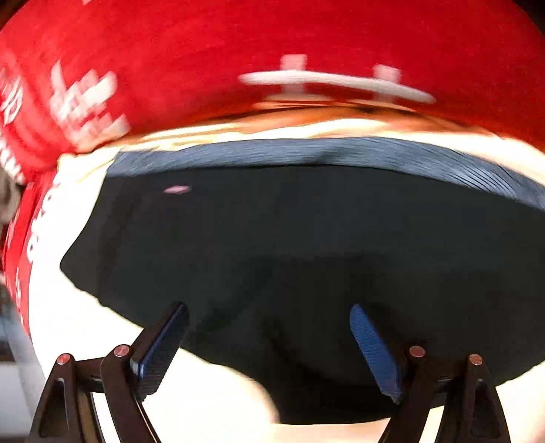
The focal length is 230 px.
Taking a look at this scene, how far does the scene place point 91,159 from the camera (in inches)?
11.73

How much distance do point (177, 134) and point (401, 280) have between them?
0.26 meters

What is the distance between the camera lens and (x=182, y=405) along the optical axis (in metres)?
0.13

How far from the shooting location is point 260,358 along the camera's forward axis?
0.13 m

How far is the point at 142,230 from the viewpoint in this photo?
0.20 meters

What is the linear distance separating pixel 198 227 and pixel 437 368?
0.601 feet

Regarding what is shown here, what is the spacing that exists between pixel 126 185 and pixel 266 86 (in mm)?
195

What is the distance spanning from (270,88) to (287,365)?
207mm

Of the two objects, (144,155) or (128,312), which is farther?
(144,155)

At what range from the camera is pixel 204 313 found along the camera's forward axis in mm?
150

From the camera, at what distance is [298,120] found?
20.5 centimetres

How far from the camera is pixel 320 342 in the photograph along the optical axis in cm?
12.1

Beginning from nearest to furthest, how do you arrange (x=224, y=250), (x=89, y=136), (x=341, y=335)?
(x=341, y=335), (x=224, y=250), (x=89, y=136)

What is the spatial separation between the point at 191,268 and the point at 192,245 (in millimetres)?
19

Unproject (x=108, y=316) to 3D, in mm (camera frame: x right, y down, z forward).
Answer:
(-176, 98, 181)

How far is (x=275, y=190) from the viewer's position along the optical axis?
0.577 feet

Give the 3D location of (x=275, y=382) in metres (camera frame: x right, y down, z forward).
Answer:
(0.003, 0.102, 0.119)

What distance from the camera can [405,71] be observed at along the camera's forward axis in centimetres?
12.3

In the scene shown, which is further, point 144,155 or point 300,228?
point 144,155

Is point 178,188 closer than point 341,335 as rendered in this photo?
No

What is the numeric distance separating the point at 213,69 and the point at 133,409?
0.21 m

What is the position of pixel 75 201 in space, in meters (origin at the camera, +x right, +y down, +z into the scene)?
(-0.336, -0.043, 0.282)

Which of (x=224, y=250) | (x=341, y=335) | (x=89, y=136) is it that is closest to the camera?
(x=341, y=335)
